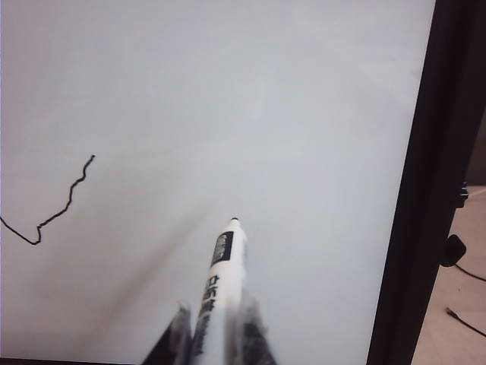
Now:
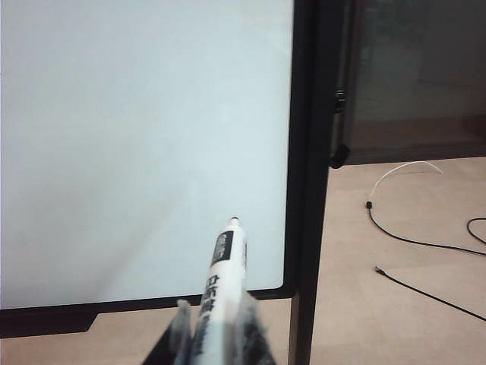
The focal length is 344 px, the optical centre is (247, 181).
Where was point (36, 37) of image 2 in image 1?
[130, 125]
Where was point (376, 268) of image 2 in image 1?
[447, 310]
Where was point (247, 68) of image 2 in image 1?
[350, 160]
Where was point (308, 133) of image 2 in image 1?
[417, 231]
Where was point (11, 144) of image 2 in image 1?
[97, 221]
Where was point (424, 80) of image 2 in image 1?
out of view
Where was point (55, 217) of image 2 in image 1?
[132, 289]
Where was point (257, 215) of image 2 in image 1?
[344, 305]
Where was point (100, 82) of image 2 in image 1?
[190, 169]
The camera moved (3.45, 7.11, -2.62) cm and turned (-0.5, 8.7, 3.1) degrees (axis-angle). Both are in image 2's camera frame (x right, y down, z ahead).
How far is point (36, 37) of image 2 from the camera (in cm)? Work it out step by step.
Same point in image 1: (130, 125)
Lens distortion: small
Corrected for the turn = (130, 125) rotated by (0.5, -8.7, -3.1) degrees = (65, 126)
Shift in y = 126 - 37 = 89 px
Pixels from centre = 126 - 181 = -55 px
Depth = (focal length * move down - pixels from centre * move ahead) / shift = (344 * 7.11 - (-55) * (-2.62)) / 89 = (2445.84 - 144.1) / 89 = 2301.74 / 89 = 25.9 cm
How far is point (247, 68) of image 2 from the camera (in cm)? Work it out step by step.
Same point in image 1: (350, 160)
Lens distortion: small
Corrected for the turn = (350, 160) rotated by (0.5, -8.7, -3.1) degrees = (294, 154)
Shift in y = 154 - 68 = 86 px
Pixels from centre = 154 - 181 = -27 px
Depth = (focal length * move down - pixels from centre * move ahead) / shift = (344 * 7.11 - (-27) * (-2.62)) / 86 = (2445.84 - 70.74) / 86 = 2375.1 / 86 = 27.6 cm
